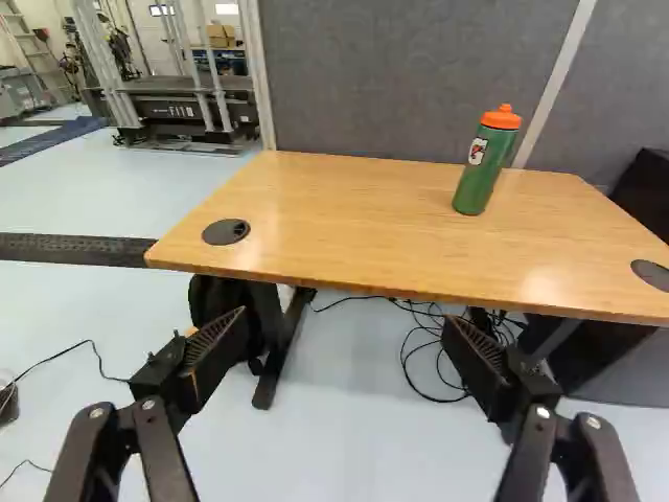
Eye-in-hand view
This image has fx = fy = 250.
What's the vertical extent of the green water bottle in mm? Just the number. 204
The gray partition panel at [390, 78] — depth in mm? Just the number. 727
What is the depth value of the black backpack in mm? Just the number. 840
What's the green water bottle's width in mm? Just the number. 67
